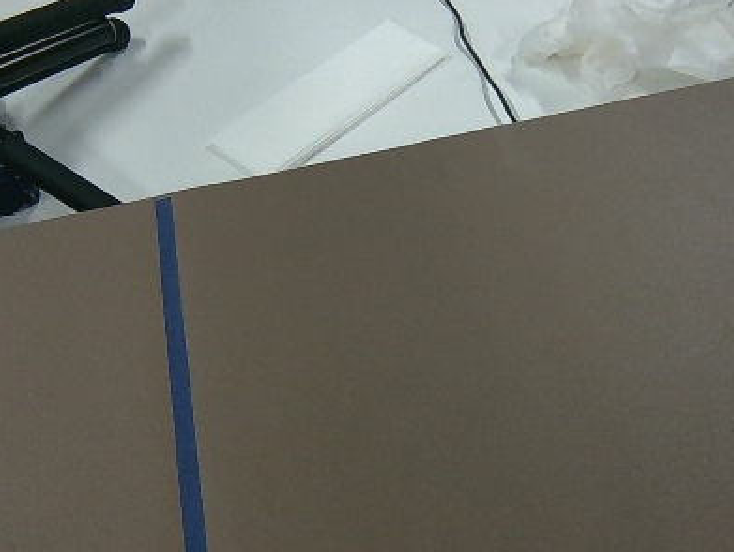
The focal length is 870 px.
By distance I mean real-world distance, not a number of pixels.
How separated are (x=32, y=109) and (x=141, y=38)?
12.4 cm

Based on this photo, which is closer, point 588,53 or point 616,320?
point 616,320

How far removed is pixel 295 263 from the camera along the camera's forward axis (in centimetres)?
49.6

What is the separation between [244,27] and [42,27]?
18.3 cm

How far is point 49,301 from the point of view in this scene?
19.47 inches

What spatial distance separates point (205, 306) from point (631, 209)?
0.25 metres

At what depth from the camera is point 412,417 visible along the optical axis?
0.43 metres

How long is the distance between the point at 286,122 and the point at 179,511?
0.41 meters

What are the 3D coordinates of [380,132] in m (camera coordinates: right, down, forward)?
(0.011, -0.118, 0.721)

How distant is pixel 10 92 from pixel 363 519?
1.641ft

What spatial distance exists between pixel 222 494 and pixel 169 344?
0.10m

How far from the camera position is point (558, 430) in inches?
16.37

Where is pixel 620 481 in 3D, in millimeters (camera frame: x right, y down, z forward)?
(117, 95, 397)

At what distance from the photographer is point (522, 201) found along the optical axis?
51.1 cm

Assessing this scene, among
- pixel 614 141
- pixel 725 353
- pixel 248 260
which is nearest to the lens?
pixel 725 353

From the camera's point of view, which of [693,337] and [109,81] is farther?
[109,81]

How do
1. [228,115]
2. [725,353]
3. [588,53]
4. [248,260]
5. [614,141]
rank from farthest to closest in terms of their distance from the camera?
[228,115] → [588,53] → [614,141] → [248,260] → [725,353]

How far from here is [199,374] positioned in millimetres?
455

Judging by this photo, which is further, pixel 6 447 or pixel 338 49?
pixel 338 49

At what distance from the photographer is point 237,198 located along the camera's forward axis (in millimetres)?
533

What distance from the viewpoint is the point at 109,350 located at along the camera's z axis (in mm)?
470

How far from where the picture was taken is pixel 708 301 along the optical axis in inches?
17.95

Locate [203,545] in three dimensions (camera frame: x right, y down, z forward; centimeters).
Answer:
(-7.4, 12.2, 39.6)
